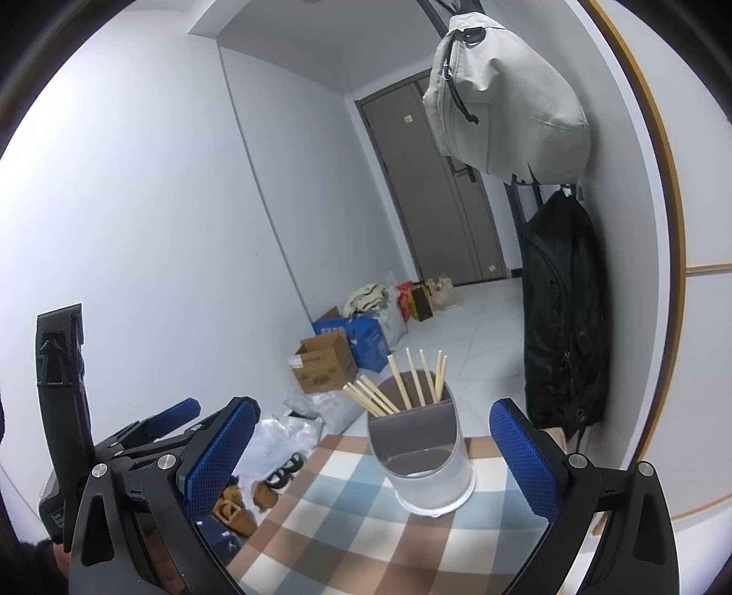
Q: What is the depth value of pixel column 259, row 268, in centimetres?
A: About 128.1 centimetres.
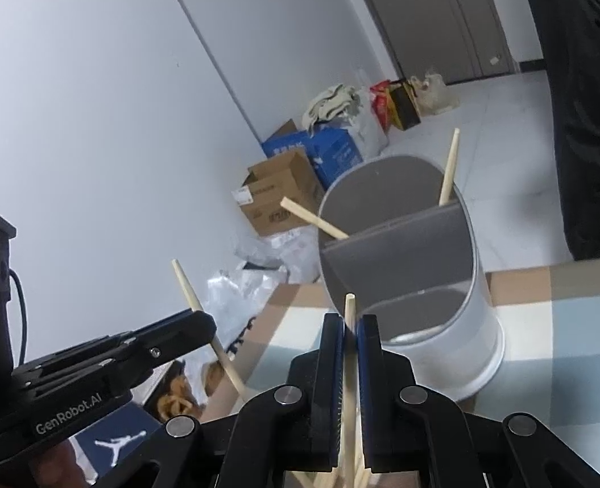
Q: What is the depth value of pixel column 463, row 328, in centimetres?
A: About 19.9 centimetres.
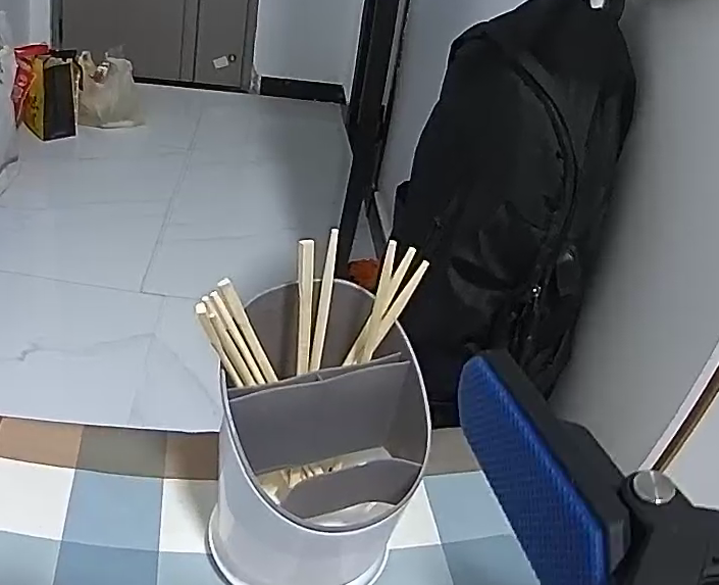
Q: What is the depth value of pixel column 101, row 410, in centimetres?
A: About 96.9 centimetres.
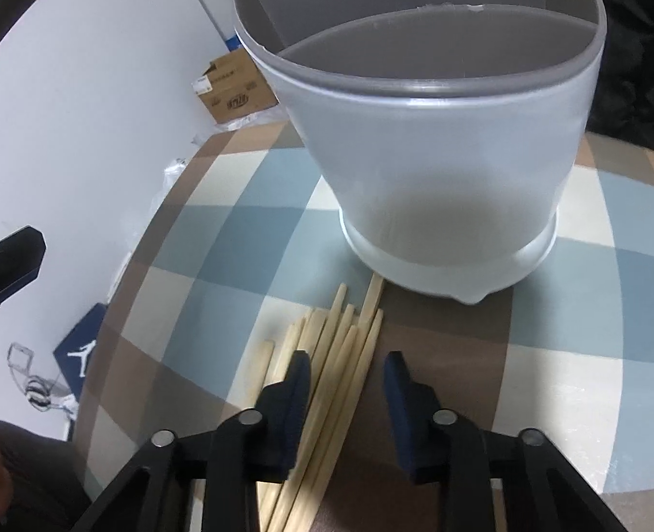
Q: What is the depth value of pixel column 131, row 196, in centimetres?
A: About 82.7 centimetres.
